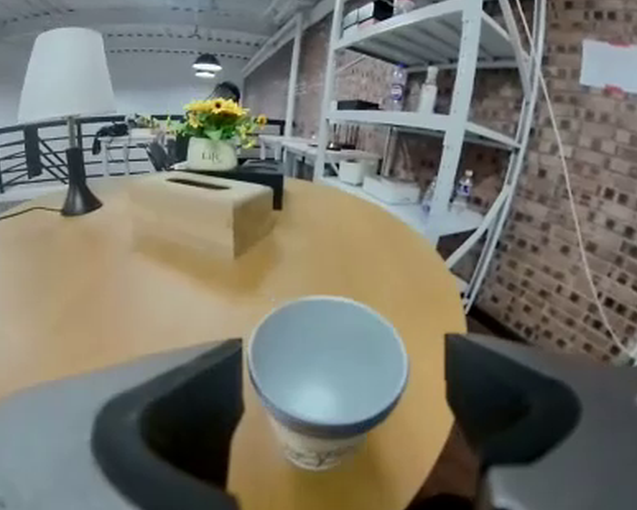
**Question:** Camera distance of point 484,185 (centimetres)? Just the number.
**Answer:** 109.3

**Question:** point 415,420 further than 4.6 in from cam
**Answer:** Yes

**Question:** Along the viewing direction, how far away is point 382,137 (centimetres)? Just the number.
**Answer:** 167.5

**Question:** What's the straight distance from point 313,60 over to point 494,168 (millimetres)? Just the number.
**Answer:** 2497

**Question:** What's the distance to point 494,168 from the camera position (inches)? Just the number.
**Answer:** 40.3

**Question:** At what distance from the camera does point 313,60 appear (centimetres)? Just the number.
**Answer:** 238.1

